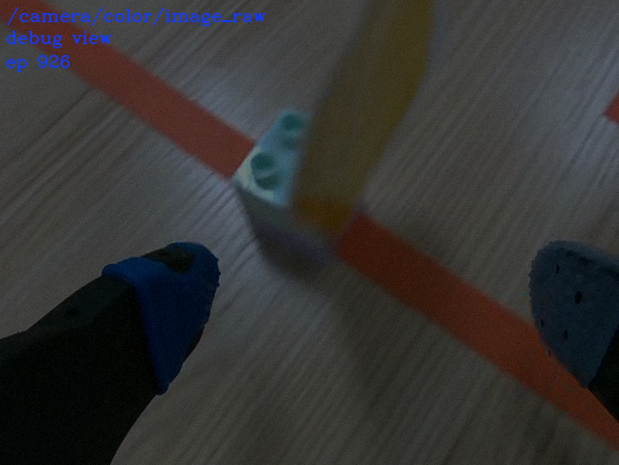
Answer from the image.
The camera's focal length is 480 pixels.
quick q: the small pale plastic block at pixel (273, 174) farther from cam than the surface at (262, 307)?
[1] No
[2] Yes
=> 1
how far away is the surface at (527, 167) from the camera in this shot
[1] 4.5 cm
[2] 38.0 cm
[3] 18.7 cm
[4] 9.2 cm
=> 3
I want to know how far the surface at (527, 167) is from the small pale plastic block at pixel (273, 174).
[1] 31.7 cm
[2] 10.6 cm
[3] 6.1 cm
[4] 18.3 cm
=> 2
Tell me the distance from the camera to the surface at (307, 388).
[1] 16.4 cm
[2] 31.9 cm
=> 1
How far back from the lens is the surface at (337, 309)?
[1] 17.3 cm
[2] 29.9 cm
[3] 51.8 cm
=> 1
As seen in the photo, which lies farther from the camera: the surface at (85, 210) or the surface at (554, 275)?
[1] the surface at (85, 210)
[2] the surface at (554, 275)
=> 1
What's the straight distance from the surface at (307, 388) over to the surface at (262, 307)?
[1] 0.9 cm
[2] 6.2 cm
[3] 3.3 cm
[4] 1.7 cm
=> 3
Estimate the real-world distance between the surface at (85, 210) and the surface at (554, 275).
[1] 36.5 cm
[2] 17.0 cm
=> 2
